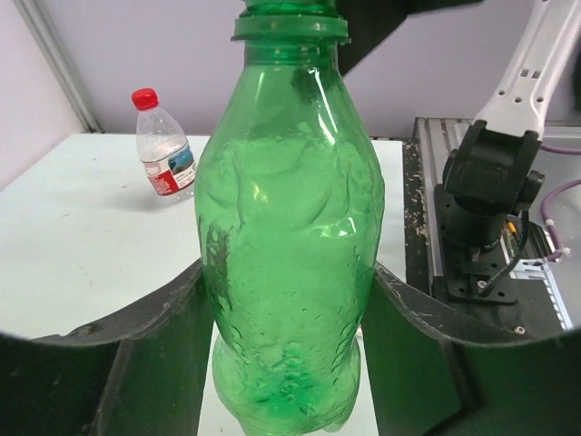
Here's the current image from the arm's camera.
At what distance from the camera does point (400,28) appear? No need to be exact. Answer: I'd say 58 cm.
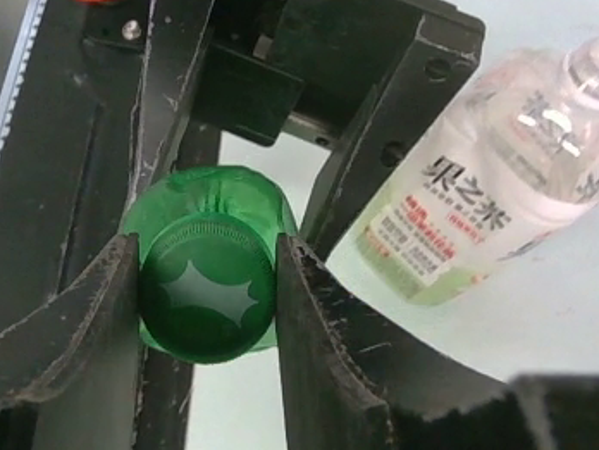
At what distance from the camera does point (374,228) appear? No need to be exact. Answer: I'd say 44 cm.
